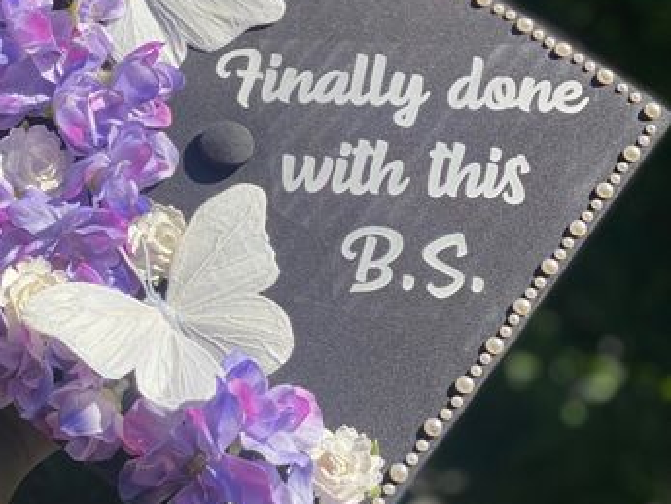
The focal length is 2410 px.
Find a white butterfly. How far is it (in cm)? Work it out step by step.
Position in the image: (183, 312)
Edge pixels: (74, 353), (277, 265)
Span in pixels = √((277 - 74)² + (353 - 265)²) = 221 px
Actual span ≈ 8.5 cm
Distance from the camera = focal length × actual span / span in pixels = 2410 × 8.5 / 221 = 92.7 cm
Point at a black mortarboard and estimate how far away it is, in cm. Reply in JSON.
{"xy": [403, 160], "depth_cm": 99.9}
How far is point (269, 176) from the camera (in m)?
0.992
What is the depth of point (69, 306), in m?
0.901
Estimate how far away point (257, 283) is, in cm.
94.4
